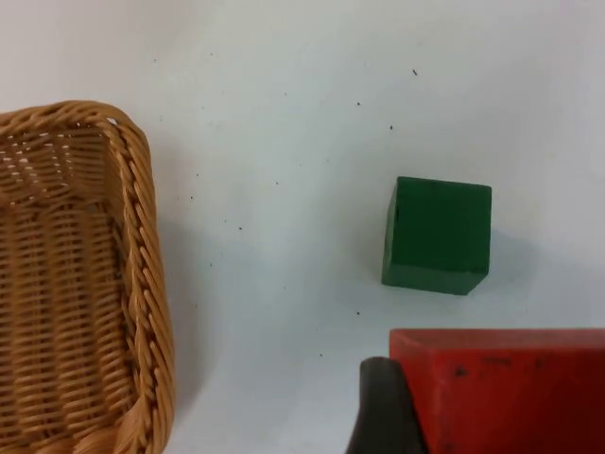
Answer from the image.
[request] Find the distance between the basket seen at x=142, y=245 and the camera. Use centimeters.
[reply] 28.4 cm
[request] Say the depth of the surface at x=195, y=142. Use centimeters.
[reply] 37.4 cm
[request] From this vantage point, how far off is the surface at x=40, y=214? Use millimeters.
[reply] 349 mm
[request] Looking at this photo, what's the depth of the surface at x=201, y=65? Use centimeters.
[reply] 39.1 cm
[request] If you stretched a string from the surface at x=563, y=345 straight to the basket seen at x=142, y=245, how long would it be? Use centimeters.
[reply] 22.9 cm
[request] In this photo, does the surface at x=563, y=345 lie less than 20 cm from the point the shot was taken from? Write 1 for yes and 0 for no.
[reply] 1
